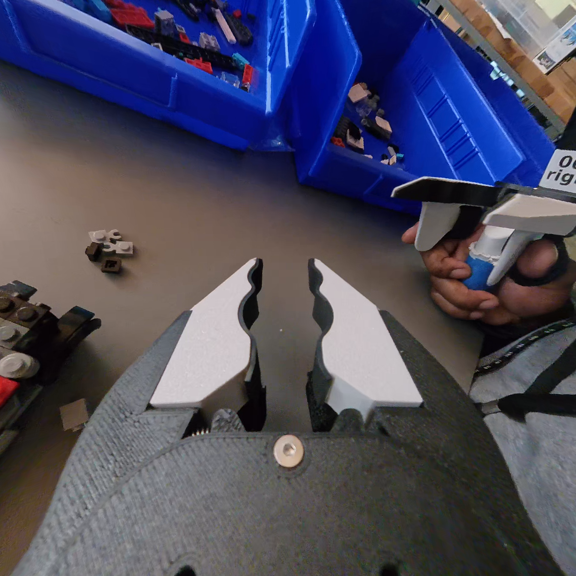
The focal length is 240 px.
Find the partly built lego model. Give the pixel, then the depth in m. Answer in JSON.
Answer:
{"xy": [28, 339], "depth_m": 0.087}

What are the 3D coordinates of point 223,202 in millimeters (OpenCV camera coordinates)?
(-50, -67, 188)

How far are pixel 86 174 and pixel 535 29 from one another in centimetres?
161.4

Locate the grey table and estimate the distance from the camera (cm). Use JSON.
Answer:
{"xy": [193, 199], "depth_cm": 17.7}

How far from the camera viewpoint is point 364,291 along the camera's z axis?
0.710ft

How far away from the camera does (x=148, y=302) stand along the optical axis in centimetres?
13.7

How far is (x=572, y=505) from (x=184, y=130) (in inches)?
14.06

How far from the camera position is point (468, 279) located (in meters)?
0.222

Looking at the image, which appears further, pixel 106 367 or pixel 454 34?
pixel 454 34

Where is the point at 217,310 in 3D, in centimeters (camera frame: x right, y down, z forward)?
(-2.8, 0.9, 9.5)

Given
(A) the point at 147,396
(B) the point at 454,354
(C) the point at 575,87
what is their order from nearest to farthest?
(A) the point at 147,396, (B) the point at 454,354, (C) the point at 575,87

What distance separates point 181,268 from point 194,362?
0.095 meters

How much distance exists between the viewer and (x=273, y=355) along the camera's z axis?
0.156m

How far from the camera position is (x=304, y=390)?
15.6cm

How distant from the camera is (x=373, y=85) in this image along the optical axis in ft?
1.304

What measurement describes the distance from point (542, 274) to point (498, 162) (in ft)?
0.513

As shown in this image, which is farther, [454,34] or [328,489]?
[454,34]

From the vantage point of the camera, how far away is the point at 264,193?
0.211 meters

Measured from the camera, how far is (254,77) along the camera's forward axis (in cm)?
24.2

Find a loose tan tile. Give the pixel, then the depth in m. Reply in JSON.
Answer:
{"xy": [74, 414], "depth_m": 0.101}
